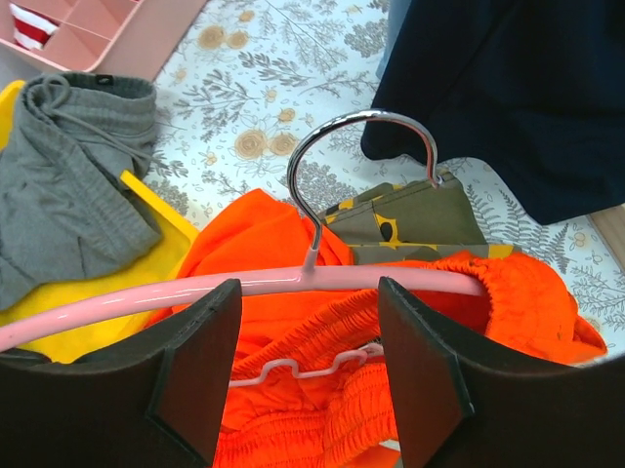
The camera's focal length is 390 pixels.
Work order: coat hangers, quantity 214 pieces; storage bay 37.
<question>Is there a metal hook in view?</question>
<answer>Yes, there is a shiny curved metal hook.</answer>
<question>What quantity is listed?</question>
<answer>The listed quantity is 214 pieces.</answer>
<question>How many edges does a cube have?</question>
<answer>A cube has 12 edges.</answer>
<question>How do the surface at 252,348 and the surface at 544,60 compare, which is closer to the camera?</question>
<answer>the surface at 544,60</answer>
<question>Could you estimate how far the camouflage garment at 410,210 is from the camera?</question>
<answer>35 cm</answer>
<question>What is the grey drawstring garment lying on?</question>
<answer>It is lying on something yellow.</answer>
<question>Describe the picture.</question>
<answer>Black gripper fingers are by a pink hanger with a metal hook, among bright orange, grey, dark and olive fabrics on a floral-patterned surface.</answer>
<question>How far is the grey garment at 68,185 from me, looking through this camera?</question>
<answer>43 cm</answer>
